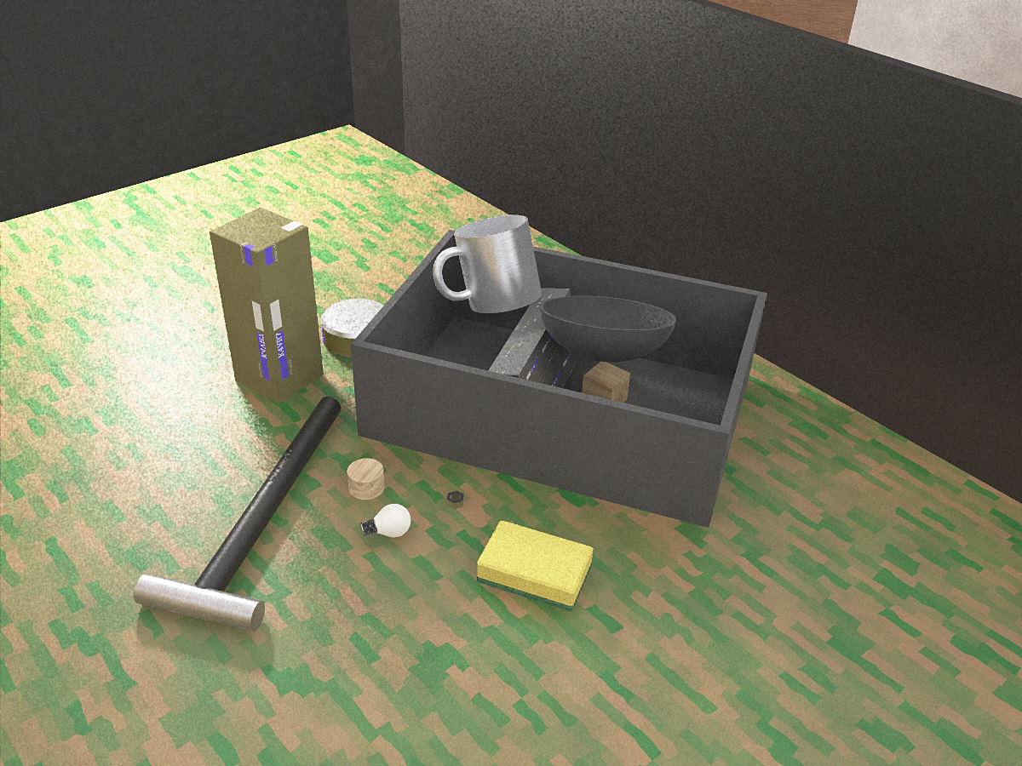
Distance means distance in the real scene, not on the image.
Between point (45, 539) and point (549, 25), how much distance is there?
3.225ft

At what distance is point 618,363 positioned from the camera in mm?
1168

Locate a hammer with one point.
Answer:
(240, 540)

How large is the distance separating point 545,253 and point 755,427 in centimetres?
31.0

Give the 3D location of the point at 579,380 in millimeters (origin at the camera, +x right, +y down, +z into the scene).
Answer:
(80, -3, 1140)

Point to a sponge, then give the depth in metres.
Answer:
[535, 565], 0.877 metres

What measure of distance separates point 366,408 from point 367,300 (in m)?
0.220

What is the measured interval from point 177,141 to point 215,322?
0.456 meters

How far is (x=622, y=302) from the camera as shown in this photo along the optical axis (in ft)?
3.589

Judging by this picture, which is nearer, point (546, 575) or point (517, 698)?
point (517, 698)

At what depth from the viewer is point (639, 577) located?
0.905 metres

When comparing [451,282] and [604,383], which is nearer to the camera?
[604,383]

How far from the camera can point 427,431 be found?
1.013 m

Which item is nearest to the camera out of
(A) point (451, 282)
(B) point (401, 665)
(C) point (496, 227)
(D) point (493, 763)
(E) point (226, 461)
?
(D) point (493, 763)

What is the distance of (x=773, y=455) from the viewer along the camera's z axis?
1047mm

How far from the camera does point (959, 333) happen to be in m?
1.125

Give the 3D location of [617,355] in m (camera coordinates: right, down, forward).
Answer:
(0.108, -0.028, 0.989)

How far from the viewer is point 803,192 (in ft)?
3.982

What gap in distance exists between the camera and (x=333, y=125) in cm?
170.1
